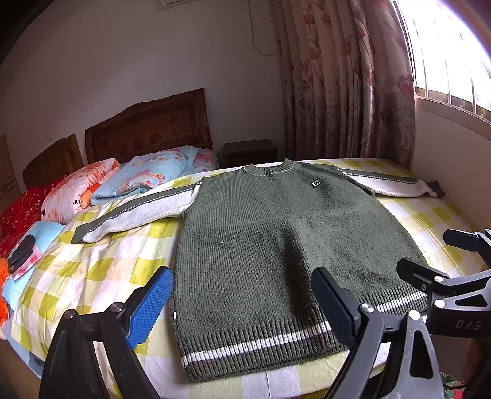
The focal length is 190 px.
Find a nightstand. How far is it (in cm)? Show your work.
Pixel: (250, 152)
Edges: (220, 156), (277, 149)
Apparent span = sqrt((277 - 220)**2 + (156 - 149)**2) = 57 px
Real span ~ 49.1 cm
Distance from the camera = focal length * real span / apparent span = 190 * 49.1 / 57 = 163.7 cm
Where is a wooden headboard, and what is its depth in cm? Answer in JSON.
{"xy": [147, 129], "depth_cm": 156.4}
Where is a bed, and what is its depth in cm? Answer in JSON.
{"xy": [101, 270], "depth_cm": 26.3}
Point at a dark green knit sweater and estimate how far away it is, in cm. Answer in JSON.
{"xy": [270, 242], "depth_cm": 27.6}
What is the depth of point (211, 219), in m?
0.349
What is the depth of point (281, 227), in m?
0.284
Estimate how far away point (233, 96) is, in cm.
154.8
